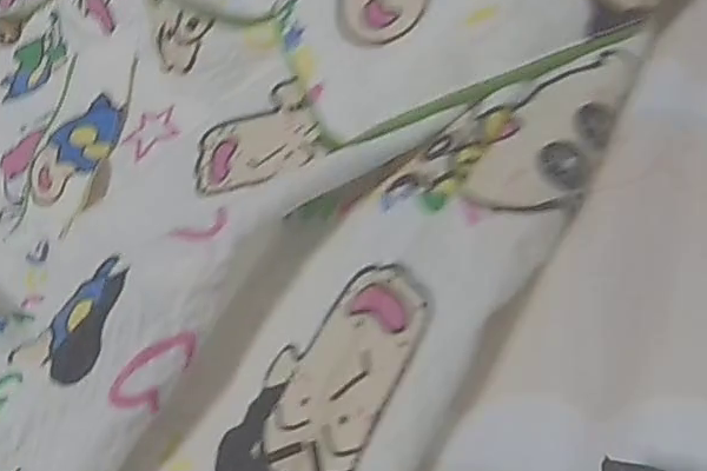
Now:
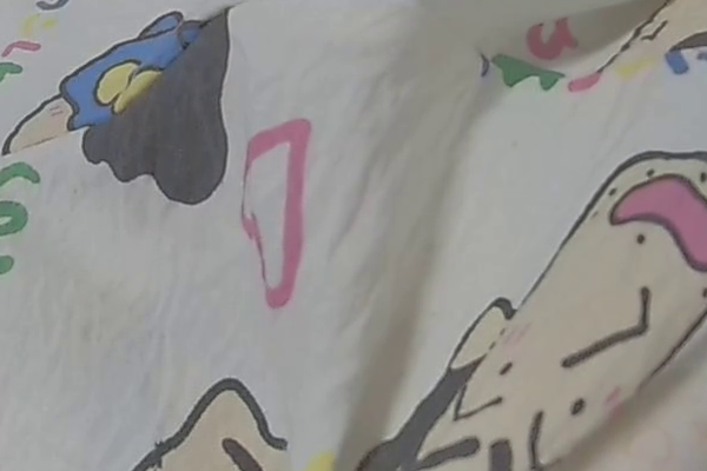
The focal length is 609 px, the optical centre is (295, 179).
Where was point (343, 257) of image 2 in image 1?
[228, 422]
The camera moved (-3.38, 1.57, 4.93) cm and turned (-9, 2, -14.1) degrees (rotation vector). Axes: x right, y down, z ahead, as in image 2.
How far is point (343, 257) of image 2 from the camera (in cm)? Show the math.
In image 1: (228, 422)
Lens distortion: too large to triangulate
Depth by eye ≈ 7.7 cm
